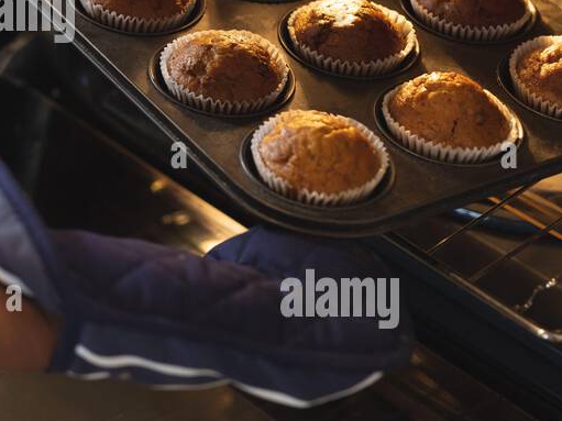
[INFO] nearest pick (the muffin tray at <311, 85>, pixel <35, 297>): pixel <35, 297>
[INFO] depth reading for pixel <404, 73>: 114.6 centimetres
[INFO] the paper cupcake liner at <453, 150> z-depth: 108.6 centimetres
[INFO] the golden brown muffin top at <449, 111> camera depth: 109.5 centimetres
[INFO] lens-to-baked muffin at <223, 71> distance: 112.7 centimetres
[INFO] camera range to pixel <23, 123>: 132.9 centimetres
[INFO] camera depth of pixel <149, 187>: 128.6 centimetres
